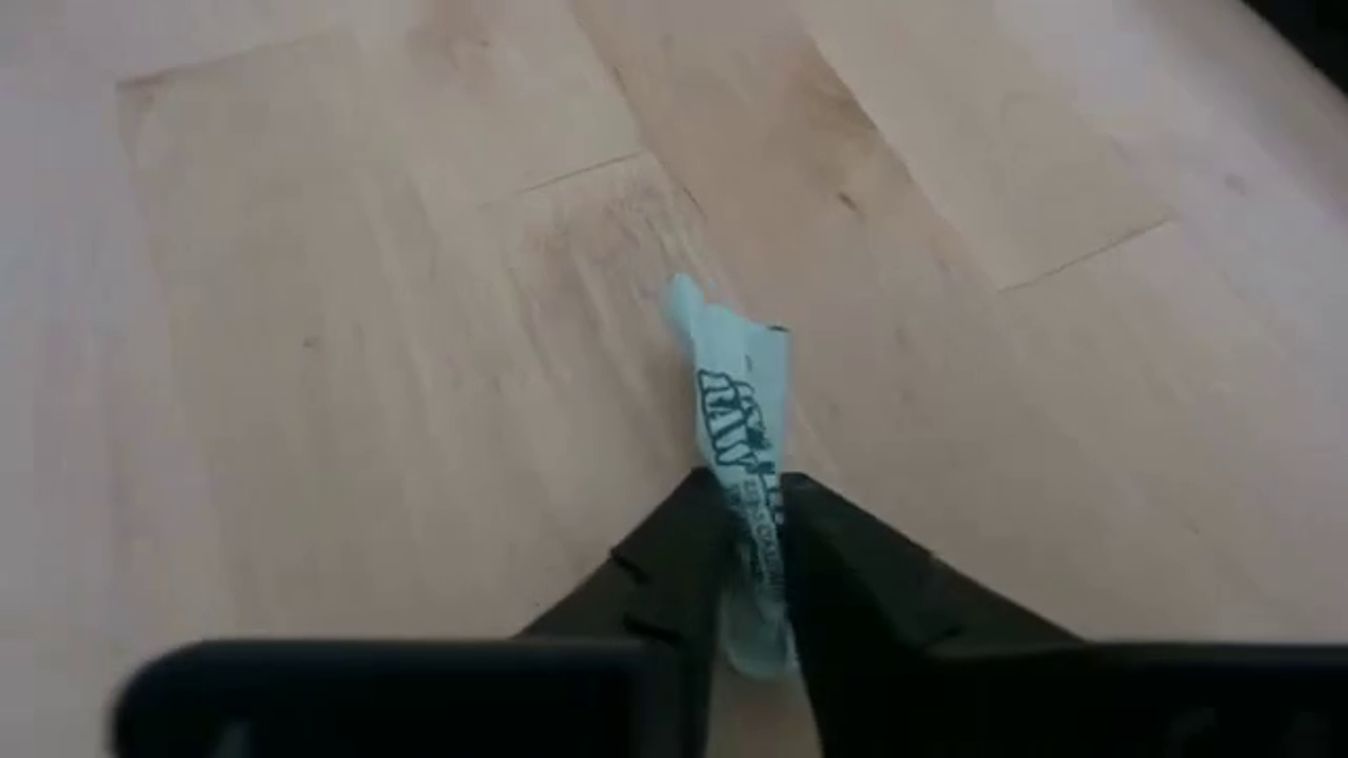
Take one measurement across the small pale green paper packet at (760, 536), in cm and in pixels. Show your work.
True span: about 5.1 cm
Opposite edges: (726, 308), (782, 678)
Apparent span = sqrt((782 - 726)^2 + (678 - 308)^2) = 374 px
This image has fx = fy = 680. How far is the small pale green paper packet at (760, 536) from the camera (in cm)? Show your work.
Distance from the camera = focal length * true span / apparent span = 680 * 5.1 / 374 = 9.3 cm
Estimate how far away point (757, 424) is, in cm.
9.4
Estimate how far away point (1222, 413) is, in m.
0.11
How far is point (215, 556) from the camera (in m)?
0.09
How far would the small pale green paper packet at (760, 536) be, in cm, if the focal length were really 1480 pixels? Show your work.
Distance from the camera = focal length * true span / apparent span = 1480 * 5.1 / 374 = 20.2 cm
